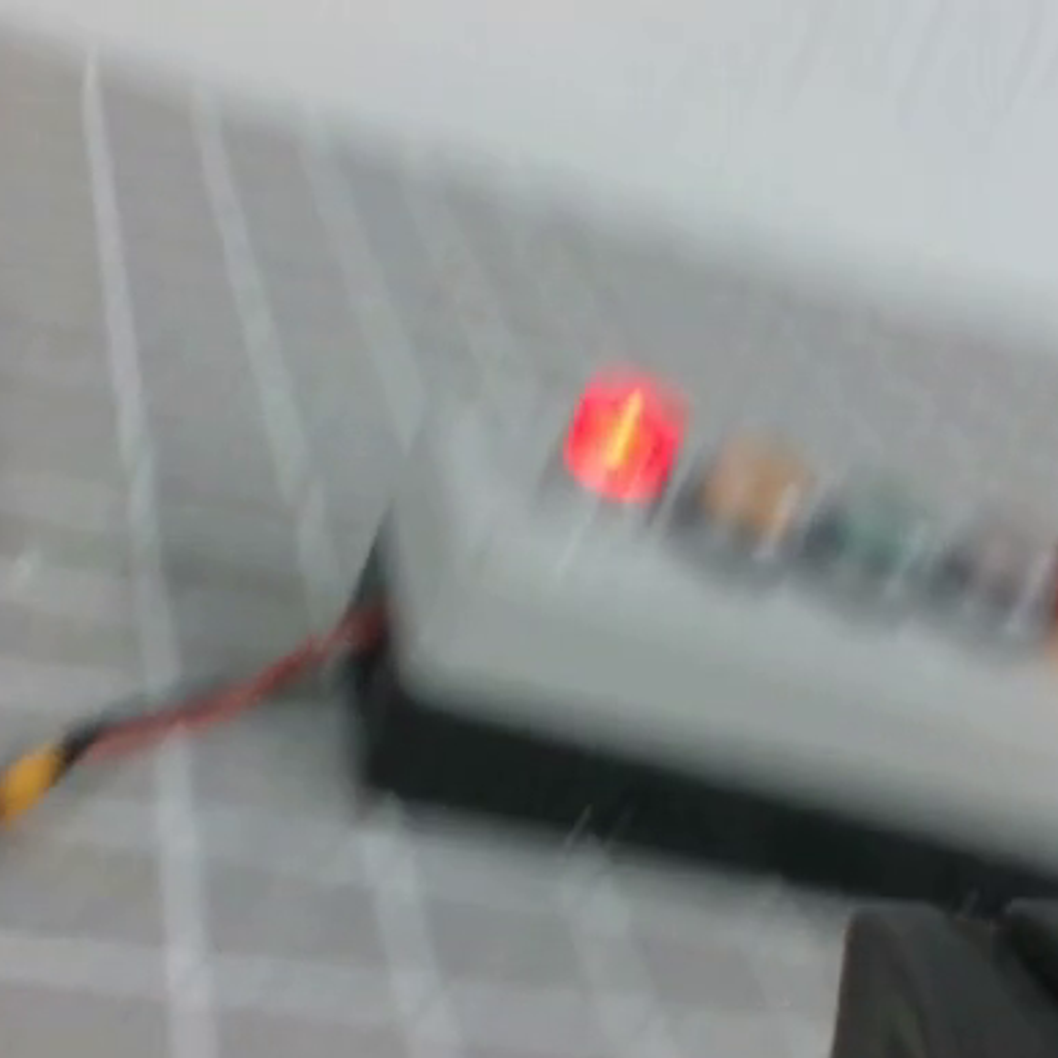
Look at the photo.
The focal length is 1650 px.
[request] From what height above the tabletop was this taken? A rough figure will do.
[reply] ~226 mm
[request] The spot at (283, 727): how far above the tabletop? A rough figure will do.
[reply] ~0 mm
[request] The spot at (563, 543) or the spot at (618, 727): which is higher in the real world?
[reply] the spot at (563, 543)
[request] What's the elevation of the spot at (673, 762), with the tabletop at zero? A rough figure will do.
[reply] ~32 mm
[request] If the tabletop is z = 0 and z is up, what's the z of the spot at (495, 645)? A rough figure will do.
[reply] ~51 mm
